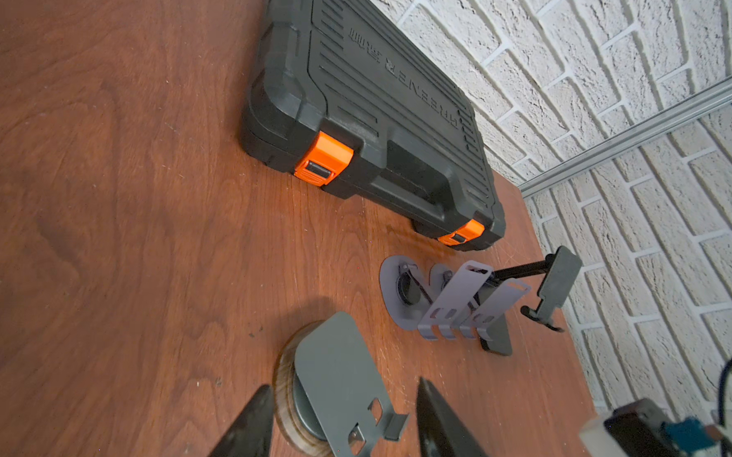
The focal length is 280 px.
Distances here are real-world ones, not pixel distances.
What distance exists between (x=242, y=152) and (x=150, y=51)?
0.111 m

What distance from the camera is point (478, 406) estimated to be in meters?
0.339

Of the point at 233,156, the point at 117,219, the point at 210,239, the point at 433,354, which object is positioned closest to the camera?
the point at 117,219

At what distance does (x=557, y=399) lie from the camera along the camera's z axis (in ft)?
1.597

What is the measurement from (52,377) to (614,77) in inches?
33.37

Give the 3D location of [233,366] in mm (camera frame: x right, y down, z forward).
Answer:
(-94, 91, 188)

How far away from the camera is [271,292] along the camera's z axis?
227 mm

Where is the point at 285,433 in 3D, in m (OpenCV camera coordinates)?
(-0.058, 0.136, 0.191)

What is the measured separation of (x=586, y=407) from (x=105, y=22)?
0.868 m

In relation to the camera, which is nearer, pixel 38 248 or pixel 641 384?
pixel 38 248

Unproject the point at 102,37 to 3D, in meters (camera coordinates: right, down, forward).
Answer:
(-0.214, -0.146, 0.214)

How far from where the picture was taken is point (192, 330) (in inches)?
7.10

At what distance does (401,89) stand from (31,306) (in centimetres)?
36.5

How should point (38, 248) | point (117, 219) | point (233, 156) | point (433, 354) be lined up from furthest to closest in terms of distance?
point (433, 354)
point (233, 156)
point (117, 219)
point (38, 248)

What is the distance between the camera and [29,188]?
0.153m

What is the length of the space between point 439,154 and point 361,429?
0.934 feet

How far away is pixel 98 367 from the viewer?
145 mm

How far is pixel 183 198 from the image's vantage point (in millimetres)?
208

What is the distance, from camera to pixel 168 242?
0.623 feet

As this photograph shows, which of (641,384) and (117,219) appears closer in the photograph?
(117,219)

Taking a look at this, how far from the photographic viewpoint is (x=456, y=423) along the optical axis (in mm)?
73

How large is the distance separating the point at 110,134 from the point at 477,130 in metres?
0.470
